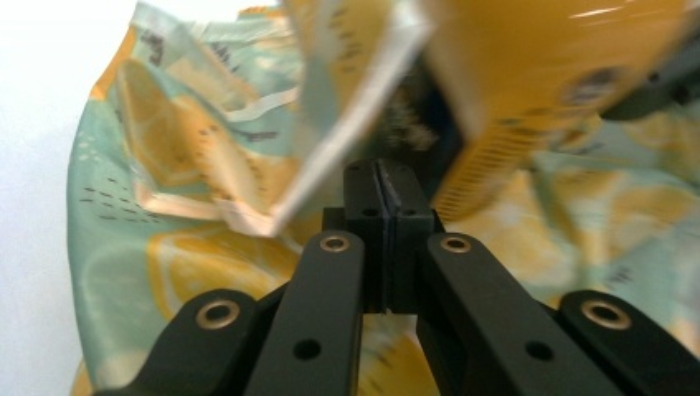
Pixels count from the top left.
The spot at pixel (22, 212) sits 0.161m from the camera.
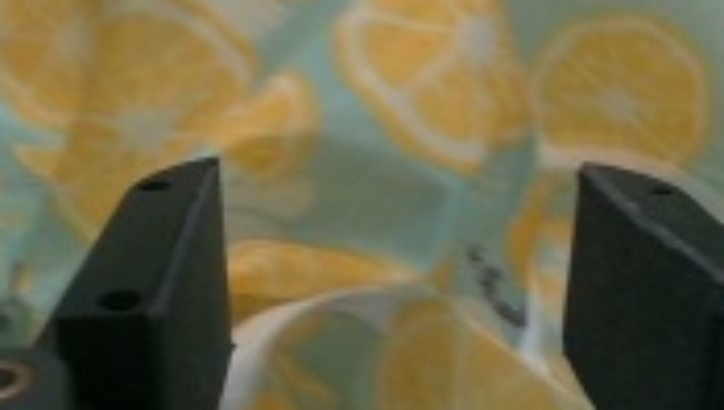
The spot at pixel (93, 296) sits 0.082m from the camera.
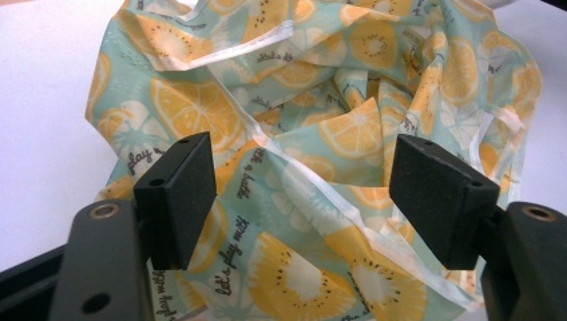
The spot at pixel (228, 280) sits 0.111m from the camera.
